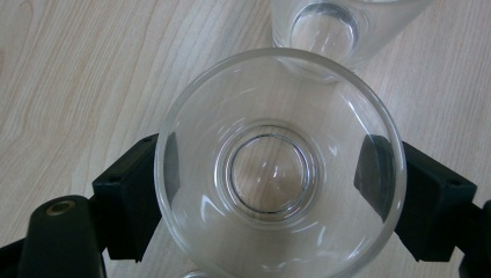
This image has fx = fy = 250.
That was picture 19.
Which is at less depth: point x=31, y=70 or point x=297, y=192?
point x=297, y=192
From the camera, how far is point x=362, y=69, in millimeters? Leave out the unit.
162
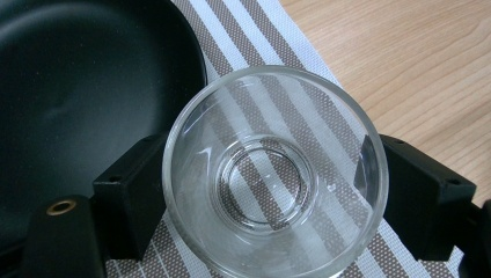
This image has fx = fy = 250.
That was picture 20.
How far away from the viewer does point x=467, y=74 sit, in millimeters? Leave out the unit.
178
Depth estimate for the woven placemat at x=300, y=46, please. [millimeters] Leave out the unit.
187
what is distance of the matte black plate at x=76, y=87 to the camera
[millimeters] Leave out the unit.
176
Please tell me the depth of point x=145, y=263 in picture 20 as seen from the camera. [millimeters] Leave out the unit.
155
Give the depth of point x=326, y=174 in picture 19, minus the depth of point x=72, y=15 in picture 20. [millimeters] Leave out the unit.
-46
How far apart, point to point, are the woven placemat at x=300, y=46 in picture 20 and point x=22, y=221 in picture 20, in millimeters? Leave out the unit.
218
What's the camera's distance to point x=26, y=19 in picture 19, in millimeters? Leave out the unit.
184
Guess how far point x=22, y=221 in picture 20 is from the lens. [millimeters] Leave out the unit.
154
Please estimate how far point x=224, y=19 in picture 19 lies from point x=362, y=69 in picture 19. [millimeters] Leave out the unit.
99
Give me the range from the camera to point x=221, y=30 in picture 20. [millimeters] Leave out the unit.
192
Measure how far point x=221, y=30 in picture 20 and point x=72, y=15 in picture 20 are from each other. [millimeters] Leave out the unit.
111
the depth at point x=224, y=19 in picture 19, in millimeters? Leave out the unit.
174
